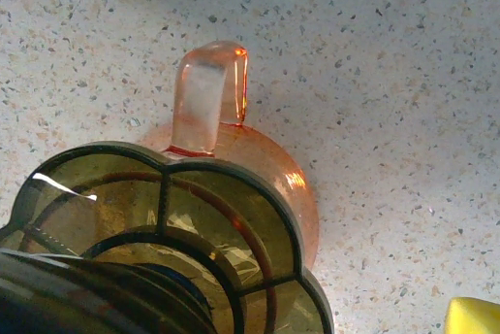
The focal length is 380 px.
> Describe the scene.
A translucent peach-orange cup with a handle sits on a pale speckled surface. A dark olive, see-through piece with a scalloped edge covers part of it, with a dark ridged shape at the lower left. Part of a bright yellow object shows at the lower right.
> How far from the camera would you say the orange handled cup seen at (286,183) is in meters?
0.177 m
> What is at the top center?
It is the clear, peach-tinted handle of a see-through cup.
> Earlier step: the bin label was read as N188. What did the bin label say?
N188
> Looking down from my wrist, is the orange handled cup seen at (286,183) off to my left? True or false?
true
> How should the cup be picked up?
Gently, by its handle.
